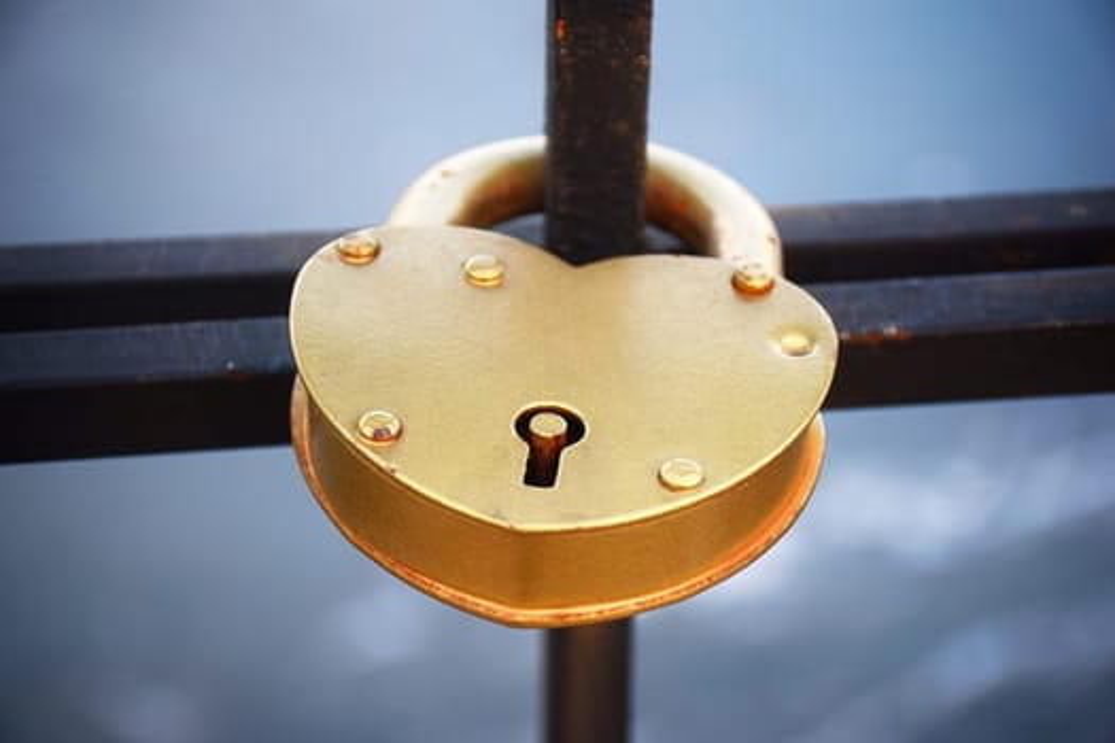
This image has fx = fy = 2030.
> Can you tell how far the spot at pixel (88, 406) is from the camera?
0.272 m
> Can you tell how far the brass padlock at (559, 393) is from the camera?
0.231 m
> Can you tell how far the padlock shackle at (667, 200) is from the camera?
0.292 m
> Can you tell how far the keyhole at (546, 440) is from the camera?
0.224 m
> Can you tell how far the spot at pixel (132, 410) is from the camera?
0.273 m
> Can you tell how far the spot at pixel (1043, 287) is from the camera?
0.287 m
